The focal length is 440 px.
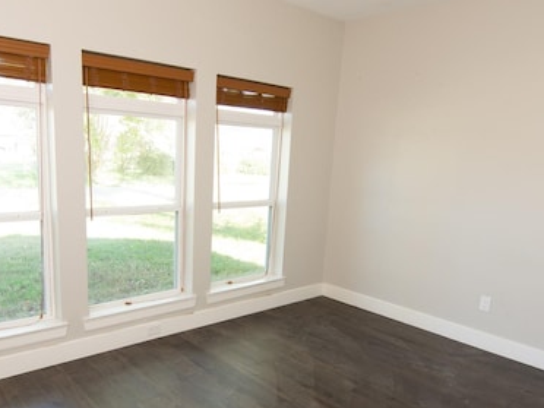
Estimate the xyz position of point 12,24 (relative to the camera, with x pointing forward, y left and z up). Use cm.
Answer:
(246, 147, 101)

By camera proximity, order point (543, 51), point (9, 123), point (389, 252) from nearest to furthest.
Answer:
point (9, 123) → point (543, 51) → point (389, 252)

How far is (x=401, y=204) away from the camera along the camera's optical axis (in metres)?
4.12

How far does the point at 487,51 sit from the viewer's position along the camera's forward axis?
3613mm

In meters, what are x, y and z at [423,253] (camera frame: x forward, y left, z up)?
(3.98, -1.33, -0.45)

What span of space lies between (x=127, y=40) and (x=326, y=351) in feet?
8.70

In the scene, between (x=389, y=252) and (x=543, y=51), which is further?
(x=389, y=252)

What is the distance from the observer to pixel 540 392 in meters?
2.98

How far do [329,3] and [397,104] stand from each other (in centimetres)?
104

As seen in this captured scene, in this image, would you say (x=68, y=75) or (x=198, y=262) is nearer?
(x=68, y=75)

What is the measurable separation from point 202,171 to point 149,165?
16.7 inches

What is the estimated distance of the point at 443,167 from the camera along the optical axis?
3.86 meters

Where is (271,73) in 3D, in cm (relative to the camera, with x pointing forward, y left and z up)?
(387, 2, 110)

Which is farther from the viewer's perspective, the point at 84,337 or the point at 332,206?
the point at 332,206

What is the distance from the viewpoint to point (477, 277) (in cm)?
367

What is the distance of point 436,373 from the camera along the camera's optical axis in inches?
123

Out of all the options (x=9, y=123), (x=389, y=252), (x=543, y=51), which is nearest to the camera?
(x=9, y=123)

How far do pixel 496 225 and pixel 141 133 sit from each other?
2.83 metres

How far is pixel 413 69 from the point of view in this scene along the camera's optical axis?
4.02 meters

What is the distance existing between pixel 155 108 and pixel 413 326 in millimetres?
2891

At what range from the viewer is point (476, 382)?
3054 mm

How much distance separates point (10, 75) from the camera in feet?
8.27

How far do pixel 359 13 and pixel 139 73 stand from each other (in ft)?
7.13
